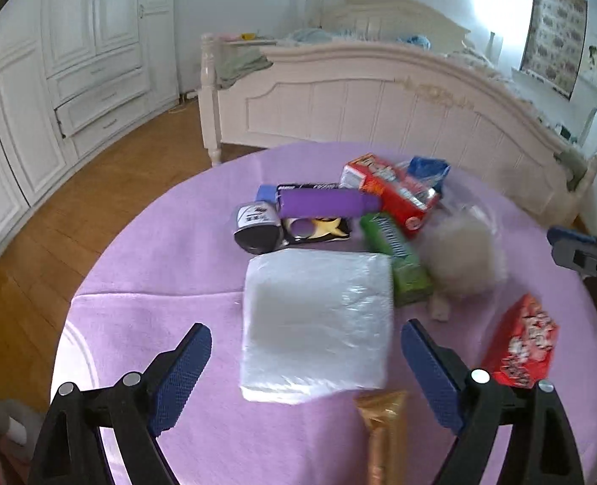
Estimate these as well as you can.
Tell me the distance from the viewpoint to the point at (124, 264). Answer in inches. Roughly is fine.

Approximately 7 in.

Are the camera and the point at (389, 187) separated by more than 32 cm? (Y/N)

N

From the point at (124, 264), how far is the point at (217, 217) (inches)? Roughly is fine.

roughly 4 in

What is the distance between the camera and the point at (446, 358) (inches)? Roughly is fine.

Maybe 3 in.

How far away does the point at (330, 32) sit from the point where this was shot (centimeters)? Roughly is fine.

Somewhere near 86 cm.

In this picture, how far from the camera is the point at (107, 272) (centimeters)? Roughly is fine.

Roughly 17 cm from the viewpoint.

